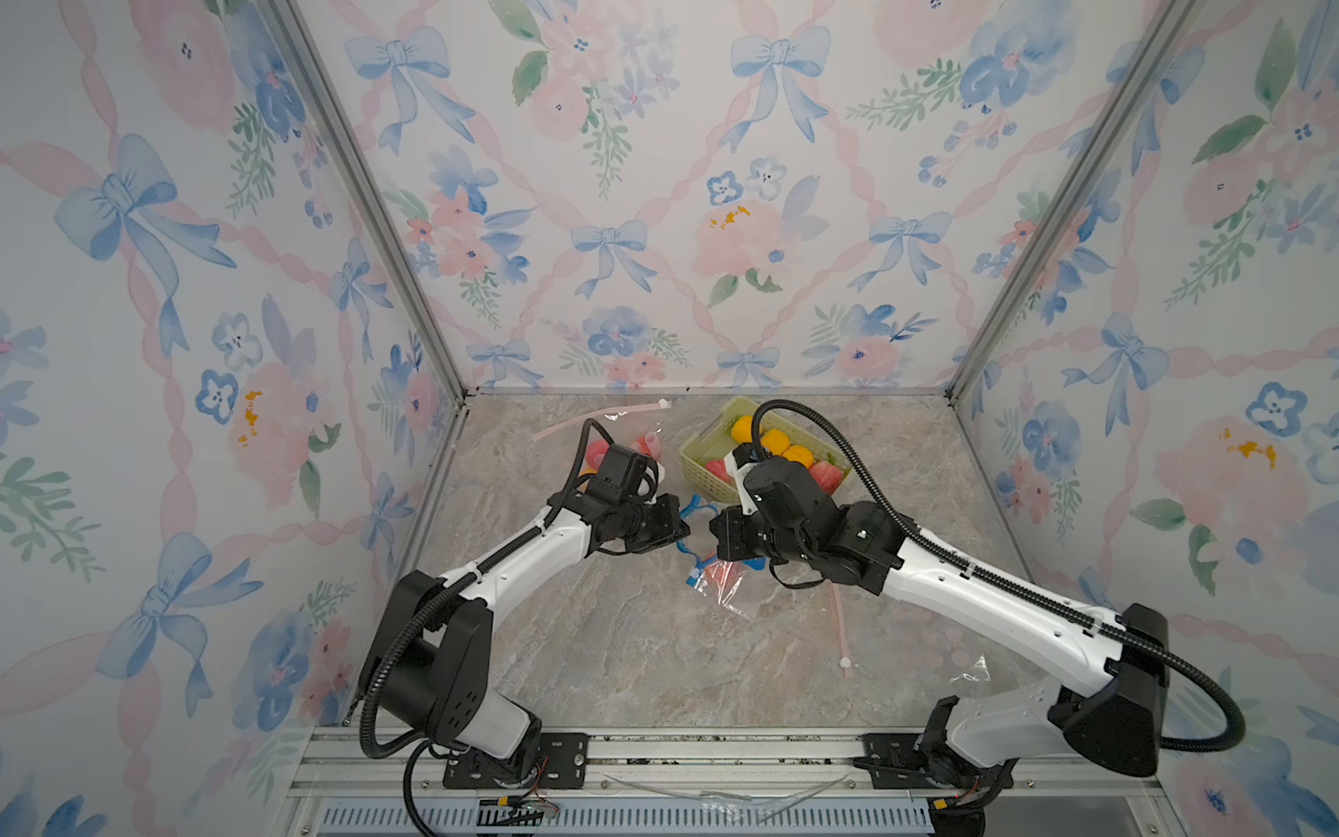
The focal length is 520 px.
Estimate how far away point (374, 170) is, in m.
0.871
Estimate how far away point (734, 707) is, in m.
0.806
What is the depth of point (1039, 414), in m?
0.998
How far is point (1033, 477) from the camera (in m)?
1.003
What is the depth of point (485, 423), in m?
1.171
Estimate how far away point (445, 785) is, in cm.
73.3
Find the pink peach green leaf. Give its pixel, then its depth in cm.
(724, 572), 75.6 cm
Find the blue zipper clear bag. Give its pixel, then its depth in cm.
(727, 583), 76.0 cm
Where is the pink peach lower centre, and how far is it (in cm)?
(598, 449), 97.0 cm
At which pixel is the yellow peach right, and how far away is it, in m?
(798, 454), 1.041 m
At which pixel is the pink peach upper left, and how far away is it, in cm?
(715, 469), 100.7 cm
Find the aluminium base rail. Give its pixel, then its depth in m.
(630, 785), 0.740 m
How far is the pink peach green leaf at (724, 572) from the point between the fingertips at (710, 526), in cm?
7.2
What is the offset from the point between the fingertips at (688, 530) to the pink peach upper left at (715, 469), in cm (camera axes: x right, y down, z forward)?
5.4, -9.5, 14.7
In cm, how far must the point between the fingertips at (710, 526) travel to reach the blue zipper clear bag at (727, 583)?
8.9
